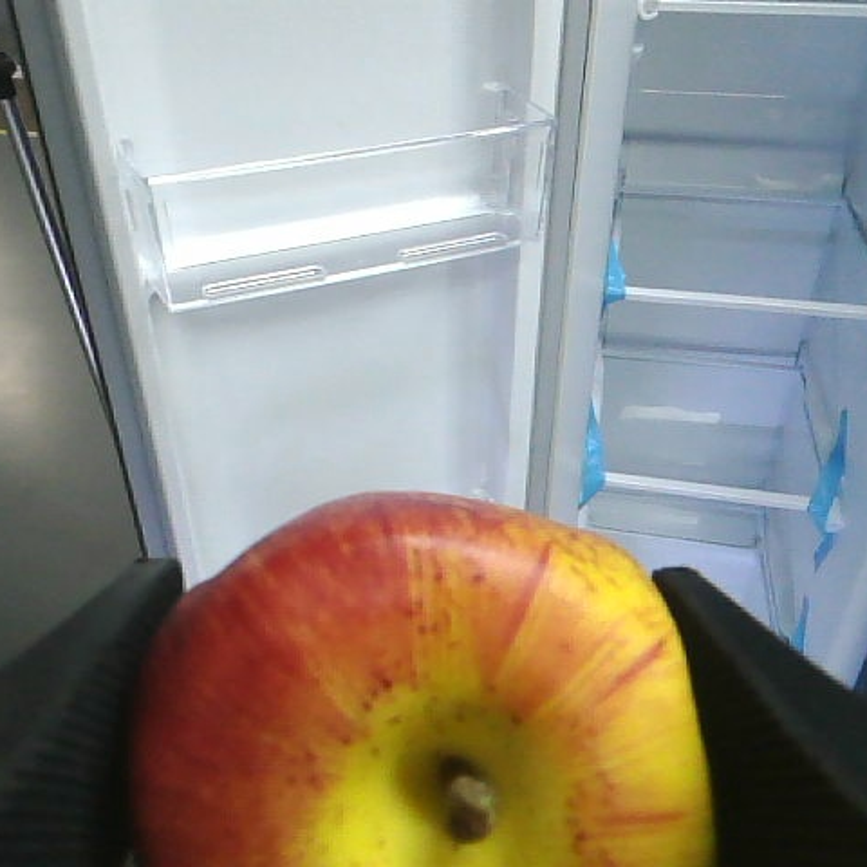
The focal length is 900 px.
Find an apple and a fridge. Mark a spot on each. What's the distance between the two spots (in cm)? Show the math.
Apple: at (425, 678), depth ≈ 9.1 cm
Fridge: at (396, 289), depth ≈ 70.3 cm
Difference in the image plane ≈ 12.0 cm
Depth difference = 70.3 - 9.1 = 61.2 cm
Straight-line distance = √(difference in the image plane² + depth difference²) = √(12.0² + 61.2²) = 62.4 cm
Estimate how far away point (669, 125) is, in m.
1.204
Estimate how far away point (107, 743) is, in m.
0.088
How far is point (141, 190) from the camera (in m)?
0.560
